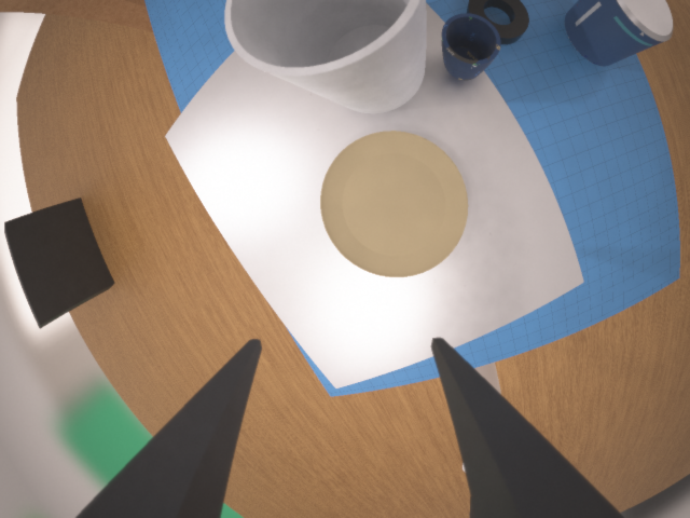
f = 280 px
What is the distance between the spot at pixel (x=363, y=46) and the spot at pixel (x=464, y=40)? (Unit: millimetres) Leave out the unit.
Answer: 101
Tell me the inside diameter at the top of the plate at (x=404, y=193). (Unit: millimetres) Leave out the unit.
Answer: 150
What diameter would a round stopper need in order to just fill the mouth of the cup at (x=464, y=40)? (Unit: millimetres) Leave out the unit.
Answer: 41
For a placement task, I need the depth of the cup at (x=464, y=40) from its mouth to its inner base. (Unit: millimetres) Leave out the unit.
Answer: 62
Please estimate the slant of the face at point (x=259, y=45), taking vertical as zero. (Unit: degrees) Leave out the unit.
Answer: 0
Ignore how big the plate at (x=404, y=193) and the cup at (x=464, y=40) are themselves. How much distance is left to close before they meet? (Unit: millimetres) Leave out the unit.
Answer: 72
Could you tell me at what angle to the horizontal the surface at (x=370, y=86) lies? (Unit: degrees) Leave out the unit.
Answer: 89
